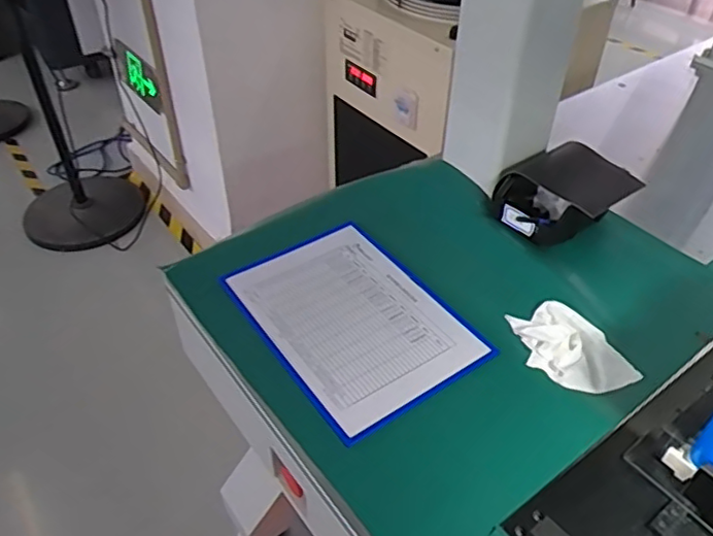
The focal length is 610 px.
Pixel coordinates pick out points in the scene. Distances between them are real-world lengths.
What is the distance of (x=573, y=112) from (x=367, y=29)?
0.483m

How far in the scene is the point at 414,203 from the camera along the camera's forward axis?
923mm

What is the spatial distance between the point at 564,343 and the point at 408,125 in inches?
30.51

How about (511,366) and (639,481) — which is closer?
(639,481)

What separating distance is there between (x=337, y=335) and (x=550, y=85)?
462 millimetres

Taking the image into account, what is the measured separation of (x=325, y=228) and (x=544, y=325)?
332 millimetres

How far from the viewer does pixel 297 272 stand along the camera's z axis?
2.720 ft

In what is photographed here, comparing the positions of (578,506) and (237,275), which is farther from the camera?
(237,275)

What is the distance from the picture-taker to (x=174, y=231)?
6.536 ft

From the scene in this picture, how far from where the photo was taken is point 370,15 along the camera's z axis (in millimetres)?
1356

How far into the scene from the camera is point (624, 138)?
1.335 m

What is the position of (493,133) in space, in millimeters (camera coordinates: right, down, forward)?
(193, -190, 868)

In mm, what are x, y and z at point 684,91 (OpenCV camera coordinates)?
(732, -394, 1368)

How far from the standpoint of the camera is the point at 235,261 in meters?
0.822

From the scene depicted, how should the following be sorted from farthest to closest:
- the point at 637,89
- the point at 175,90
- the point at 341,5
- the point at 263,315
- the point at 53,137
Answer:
the point at 53,137 → the point at 175,90 → the point at 341,5 → the point at 637,89 → the point at 263,315

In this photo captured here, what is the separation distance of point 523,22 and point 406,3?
24.85 inches

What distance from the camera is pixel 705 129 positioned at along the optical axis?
137.8cm

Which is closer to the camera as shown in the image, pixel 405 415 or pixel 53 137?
pixel 405 415

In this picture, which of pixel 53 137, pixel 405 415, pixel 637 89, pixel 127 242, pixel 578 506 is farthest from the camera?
pixel 53 137

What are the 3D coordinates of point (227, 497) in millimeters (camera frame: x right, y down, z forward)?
(-247, 438, 1171)

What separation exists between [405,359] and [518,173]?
339 mm

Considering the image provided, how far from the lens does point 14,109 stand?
231.5cm

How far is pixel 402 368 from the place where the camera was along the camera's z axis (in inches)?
27.92
